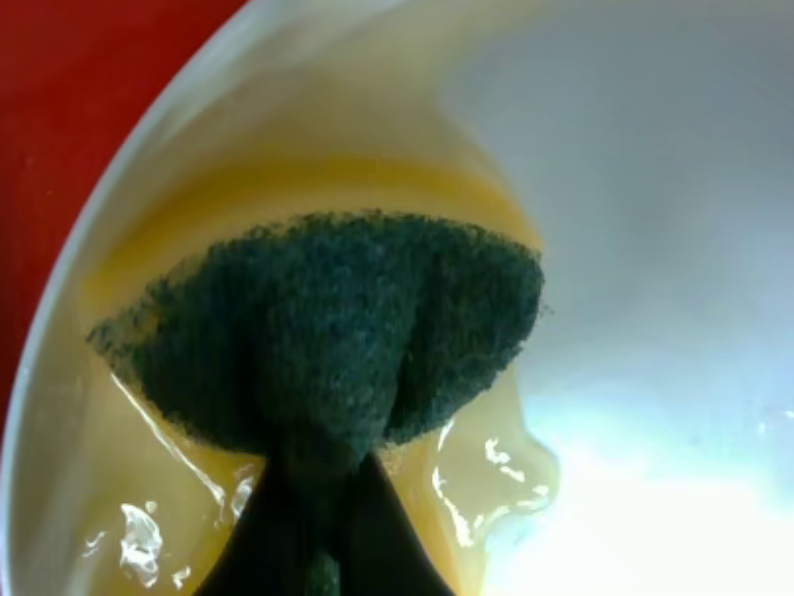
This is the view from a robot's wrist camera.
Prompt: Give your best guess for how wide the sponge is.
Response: The sponge: about 4.9 cm.

